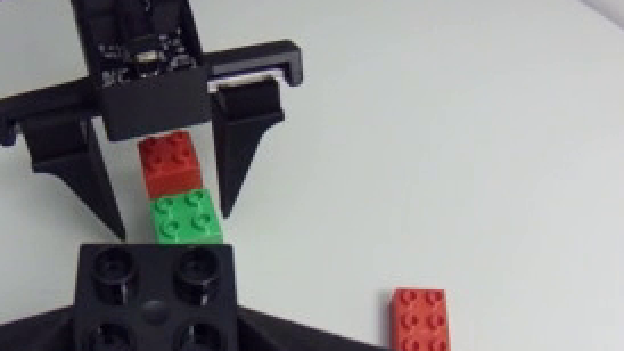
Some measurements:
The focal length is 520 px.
Of the point at column 481, row 215 and the point at column 165, row 345, the lower depth value goes to the point at column 165, row 345.
The distance between the lens and the point at column 19, row 281 is 30 cm.
Measured in 3D, the distance from the point at column 165, row 345 to the point at column 508, row 3 is 64 cm.
The point at column 249, row 317 lies at roughly 9 cm from the camera.
The camera's distance to the point at column 508, row 3 is greater than its distance to the point at column 586, row 99 by 13 cm.
